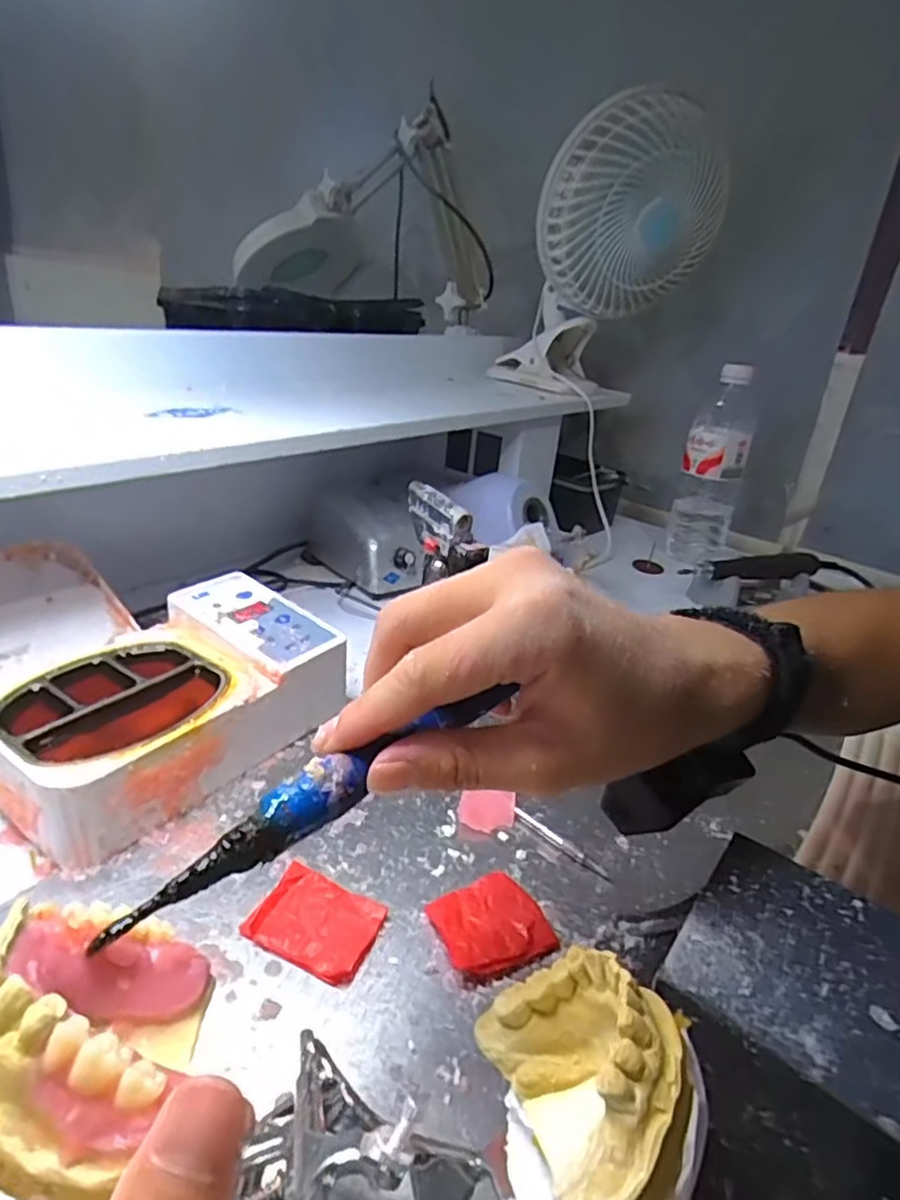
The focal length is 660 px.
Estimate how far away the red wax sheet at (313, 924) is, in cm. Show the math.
Endpoints: (264, 898), (368, 953)
Real span ≈ 5.3 cm
Span in the image = sqrt((368 - 264)^2 + (953 - 898)^2) = 118 px
Distance = focal length * real span / span in the image = 660 * 5.3 / 118 = 29.6 cm
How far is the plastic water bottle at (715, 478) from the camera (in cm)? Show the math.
Endpoints: (738, 364), (687, 567)
Real span ≈ 24.6 cm
Span in the image = sqrt((738 - 687)^2 + (567 - 364)^2) = 209 px
Distance = focal length * real span / span in the image = 660 * 24.6 / 209 = 77.7 cm
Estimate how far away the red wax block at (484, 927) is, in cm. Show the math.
Endpoints: (445, 950), (538, 904)
Real span ≈ 4.8 cm
Span in the image = sqrt((538 - 445)^2 + (950 - 904)^2) = 104 px
Distance = focal length * real span / span in the image = 660 * 4.8 / 104 = 30.5 cm
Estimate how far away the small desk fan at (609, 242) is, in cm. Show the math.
Endpoints: (668, 89), (579, 397)
Real span ≈ 36.9 cm
Span in the image = sqrt((668 - 579)^2 + (397 - 89)^2) = 321 px
Distance = focal length * real span / span in the image = 660 * 36.9 / 321 = 75.9 cm
